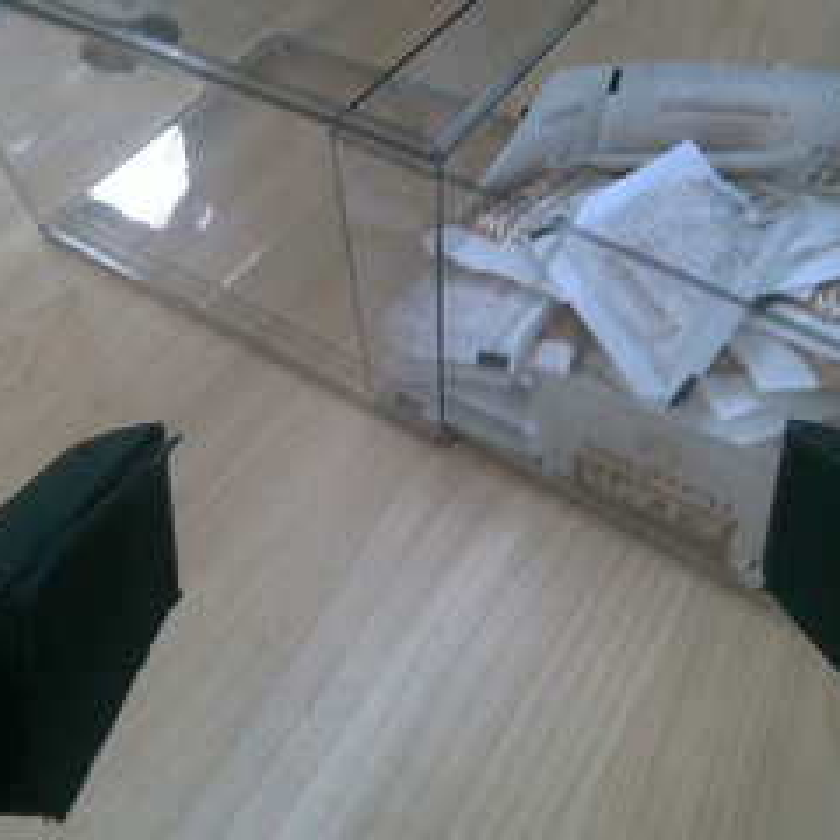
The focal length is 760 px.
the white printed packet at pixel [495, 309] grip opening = 4.1 centimeters.
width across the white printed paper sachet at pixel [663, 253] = 4.8 centimeters.
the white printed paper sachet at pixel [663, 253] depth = 18.6 centimeters.
